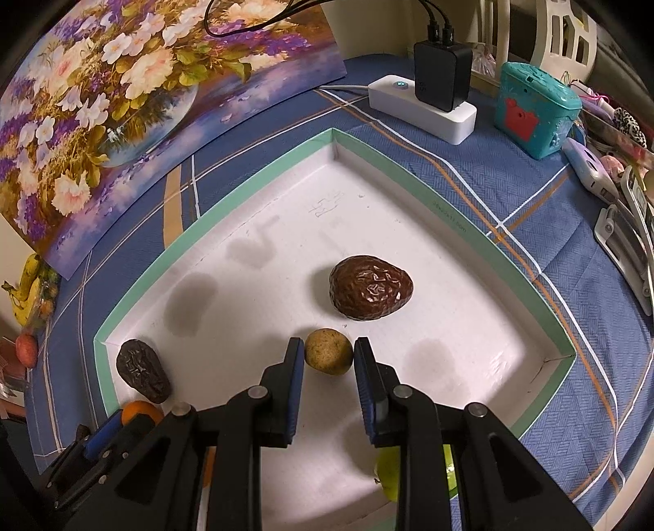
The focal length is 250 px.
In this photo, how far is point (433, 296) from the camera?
0.14m

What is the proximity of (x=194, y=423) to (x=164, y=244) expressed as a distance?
20.0 centimetres

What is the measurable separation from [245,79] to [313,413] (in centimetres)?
36.6

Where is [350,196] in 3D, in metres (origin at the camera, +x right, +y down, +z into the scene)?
(0.018, -0.063, 0.180)

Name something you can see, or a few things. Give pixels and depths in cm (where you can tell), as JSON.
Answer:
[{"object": "power strip", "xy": [425, 108], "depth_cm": 18.3}, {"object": "small yellow-brown fruit", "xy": [328, 356], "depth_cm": 12.1}, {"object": "brown wrinkled fruit", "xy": [371, 292], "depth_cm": 12.4}, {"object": "tray", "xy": [449, 213], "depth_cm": 13.3}, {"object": "teal box", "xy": [536, 108]}]

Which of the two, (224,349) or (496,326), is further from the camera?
(224,349)

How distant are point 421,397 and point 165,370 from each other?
0.18 meters

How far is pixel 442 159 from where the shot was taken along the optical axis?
17.8 centimetres

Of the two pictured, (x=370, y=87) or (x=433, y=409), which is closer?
(x=433, y=409)

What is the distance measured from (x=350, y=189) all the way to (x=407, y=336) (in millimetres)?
115

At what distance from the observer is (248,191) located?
0.579ft

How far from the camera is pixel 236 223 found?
0.19 m

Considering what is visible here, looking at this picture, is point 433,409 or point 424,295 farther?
point 424,295

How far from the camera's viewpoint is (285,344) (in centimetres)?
15.0

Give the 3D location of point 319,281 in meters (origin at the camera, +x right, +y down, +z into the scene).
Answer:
(-0.004, 0.001, 0.160)

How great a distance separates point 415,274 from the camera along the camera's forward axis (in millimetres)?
148

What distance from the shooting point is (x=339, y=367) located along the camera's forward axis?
122mm

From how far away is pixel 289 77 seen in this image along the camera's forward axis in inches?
10.03
